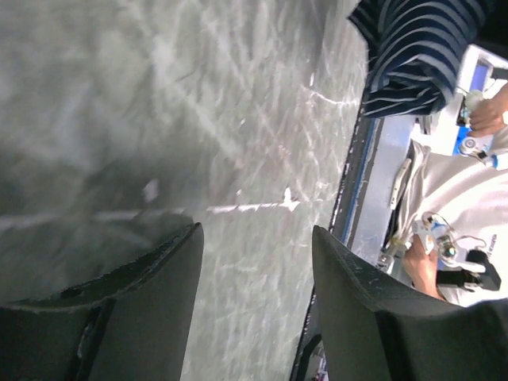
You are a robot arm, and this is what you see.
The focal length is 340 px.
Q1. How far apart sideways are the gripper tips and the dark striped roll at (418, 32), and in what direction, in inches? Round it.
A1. 3 inches to the right

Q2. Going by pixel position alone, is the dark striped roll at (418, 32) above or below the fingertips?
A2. above

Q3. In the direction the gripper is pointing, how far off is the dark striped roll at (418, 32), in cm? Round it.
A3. 7 centimetres

